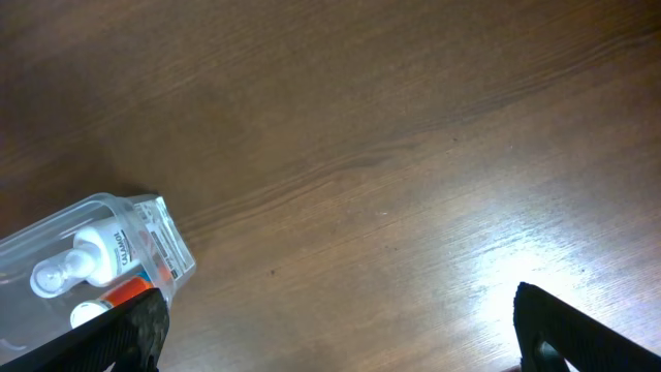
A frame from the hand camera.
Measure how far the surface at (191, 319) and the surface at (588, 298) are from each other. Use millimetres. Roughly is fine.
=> 496
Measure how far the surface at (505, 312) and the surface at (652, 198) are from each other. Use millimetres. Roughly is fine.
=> 216
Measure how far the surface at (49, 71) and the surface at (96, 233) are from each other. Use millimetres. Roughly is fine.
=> 229
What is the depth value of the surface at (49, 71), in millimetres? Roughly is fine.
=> 397
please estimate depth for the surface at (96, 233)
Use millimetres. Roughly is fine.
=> 315
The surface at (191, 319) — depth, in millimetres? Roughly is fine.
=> 426
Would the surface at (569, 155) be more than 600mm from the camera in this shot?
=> nope
